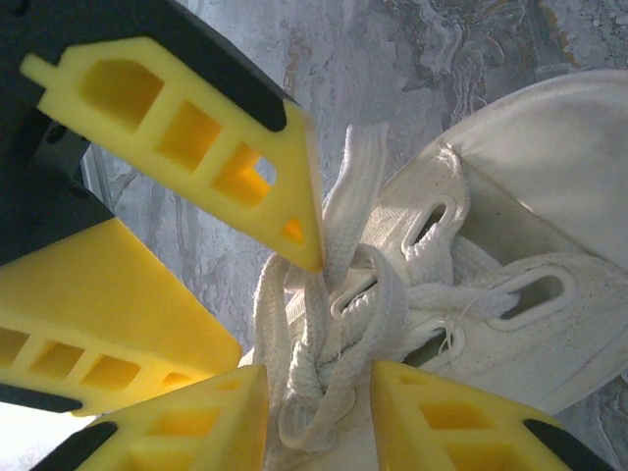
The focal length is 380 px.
Question: Please give the horizontal and the vertical move that line up the jaws with the shoe. Tell me briefly.
Answer: Move the gripper 0.046 meters right and 0.017 meters up.

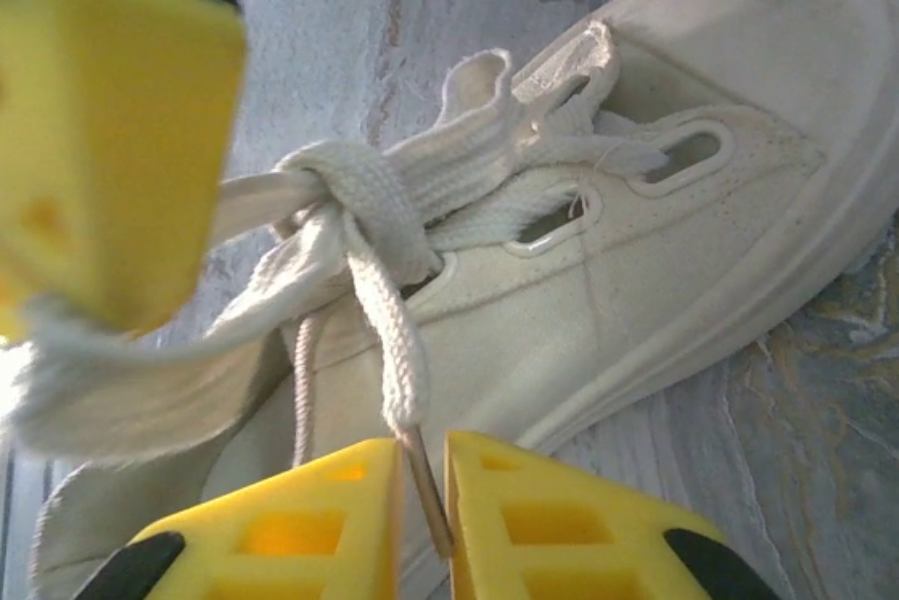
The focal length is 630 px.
Question: Please give the horizontal and the vertical move that line up the jaws with the knot. Tell me briefly.
Answer: Move the gripper 0.012 meters left and 0.030 meters up.

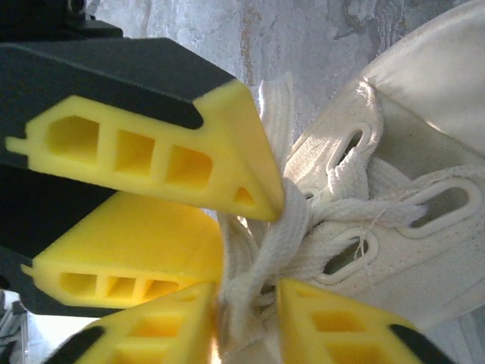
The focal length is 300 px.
Question: Please give the horizontal and the vertical move that line up the jaws with the shoe. Tell me briefly.
Answer: Move the gripper 0.042 meters right and 0.020 meters up.

